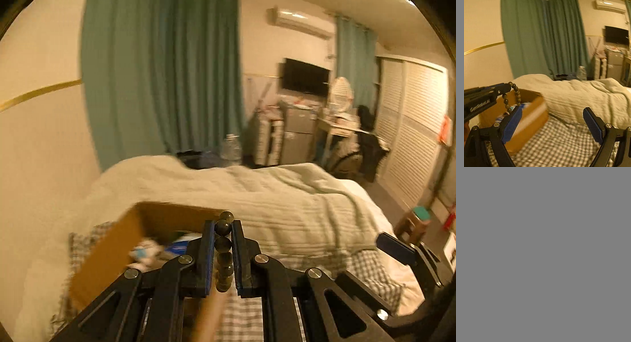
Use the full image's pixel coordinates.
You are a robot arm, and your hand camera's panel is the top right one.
1. As seen in the photo, which lies farther from the camera: the box @ [530, 115] or pixel [530, 81]? Answer in a sentence.
My answer is pixel [530, 81].
2. Tell me how far into the scene the checked sheet @ [560, 144] sits, measured from the camera. Answer in a sentence.
That's 30.4 cm.
3. I'm trying to tell which is farther from the camera, pixel [528, 88] or pixel [531, 78]. Tell me briefly.
Pixel [531, 78].
4. What's the camera's distance to pixel [557, 24]? Tell me briefly.
Depth: 185.2 cm.
5. Checking: how far is pixel [491, 118] from my camera right now? Answer in a sentence.
It's about 33.0 cm away.
6. Is pixel [490, 61] less than 92 cm out from the lens?
yes
